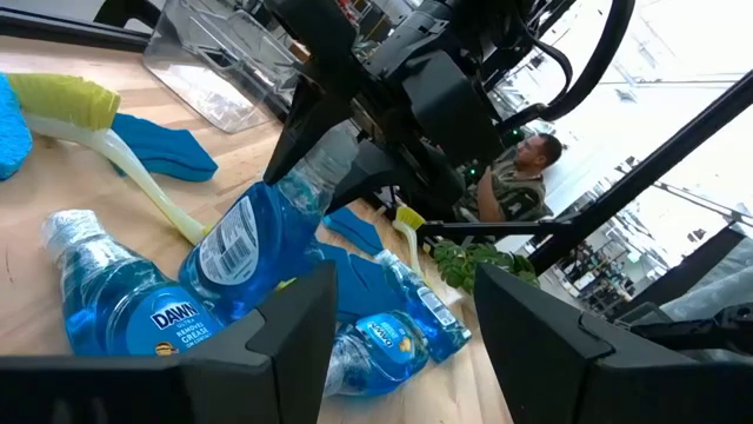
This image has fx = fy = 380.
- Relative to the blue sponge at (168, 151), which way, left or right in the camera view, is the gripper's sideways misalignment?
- right
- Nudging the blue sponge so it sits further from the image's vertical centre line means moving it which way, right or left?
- left
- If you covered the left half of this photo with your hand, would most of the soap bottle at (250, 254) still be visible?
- no
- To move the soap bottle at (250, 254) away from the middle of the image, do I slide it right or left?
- left
